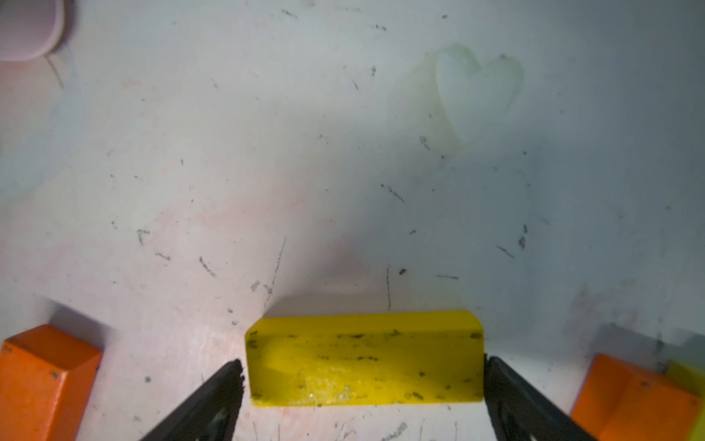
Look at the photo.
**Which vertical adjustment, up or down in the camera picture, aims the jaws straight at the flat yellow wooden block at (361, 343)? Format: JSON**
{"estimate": "up"}

